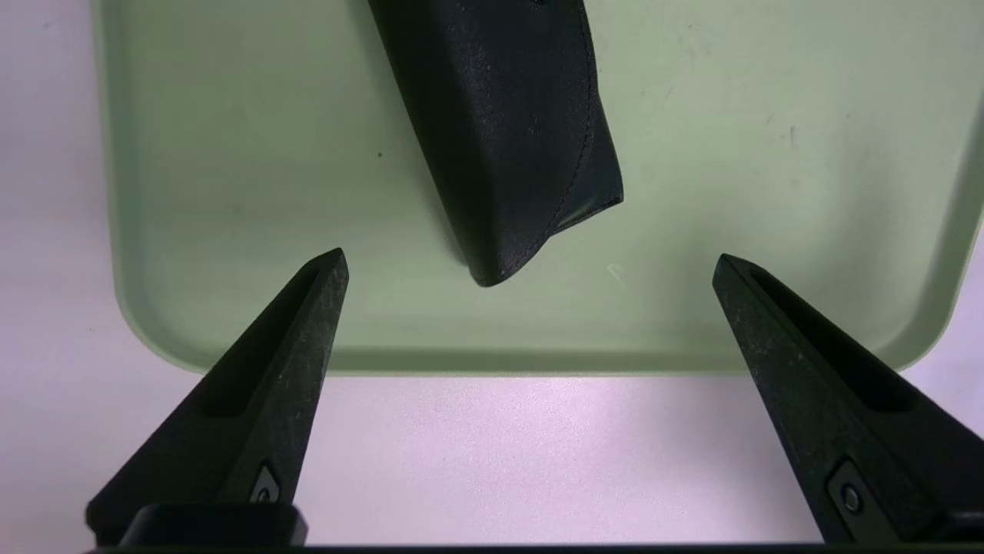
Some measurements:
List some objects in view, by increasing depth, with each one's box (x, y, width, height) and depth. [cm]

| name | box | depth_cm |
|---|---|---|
| black leather case | [370, 0, 253, 286] | 15.7 |
| green plastic tray | [94, 0, 890, 372] | 23.3 |

